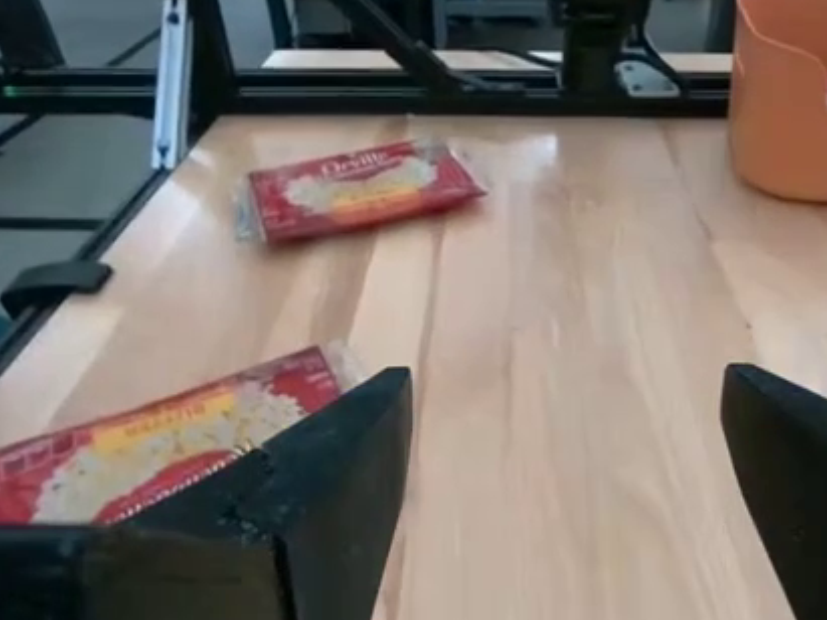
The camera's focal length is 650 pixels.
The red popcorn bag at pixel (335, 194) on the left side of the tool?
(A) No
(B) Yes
(B) Yes
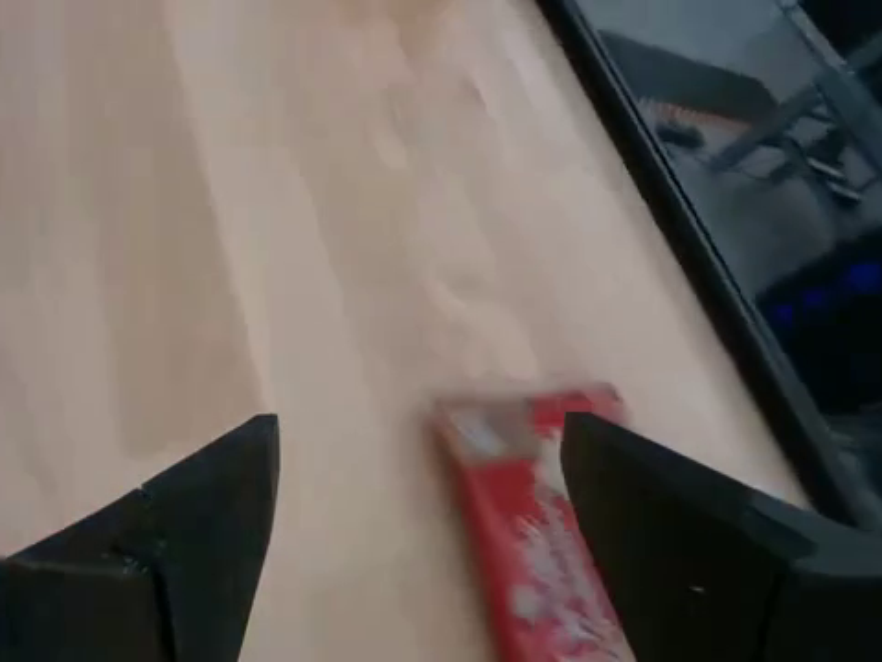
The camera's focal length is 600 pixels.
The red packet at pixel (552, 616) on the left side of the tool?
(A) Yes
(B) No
(B) No
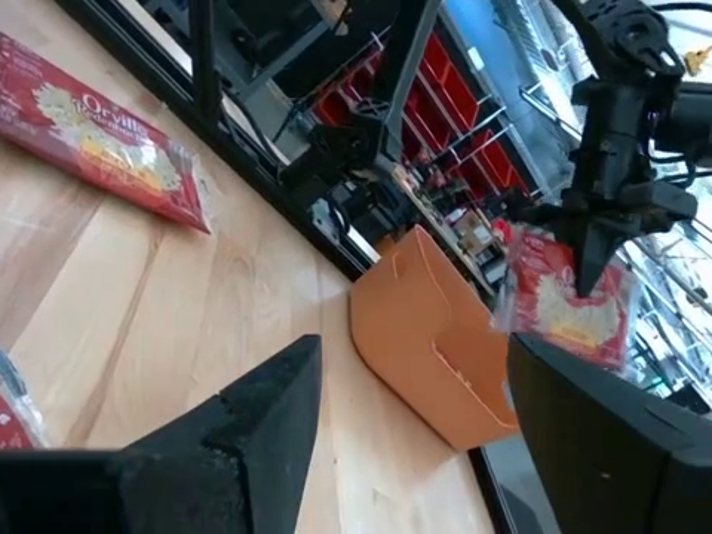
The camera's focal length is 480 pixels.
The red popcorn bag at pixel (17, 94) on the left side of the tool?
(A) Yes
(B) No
(A) Yes
